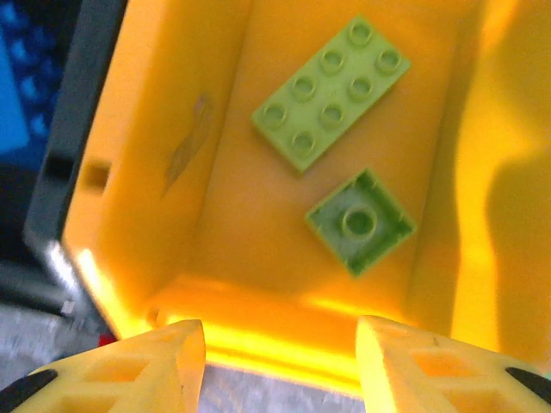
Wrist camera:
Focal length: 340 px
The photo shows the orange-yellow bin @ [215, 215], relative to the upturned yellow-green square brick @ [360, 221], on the left.
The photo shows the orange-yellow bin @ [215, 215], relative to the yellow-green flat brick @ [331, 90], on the left.
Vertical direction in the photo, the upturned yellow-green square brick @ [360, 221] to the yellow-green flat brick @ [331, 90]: up.
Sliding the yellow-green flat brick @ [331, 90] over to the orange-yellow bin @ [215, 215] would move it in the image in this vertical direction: down.
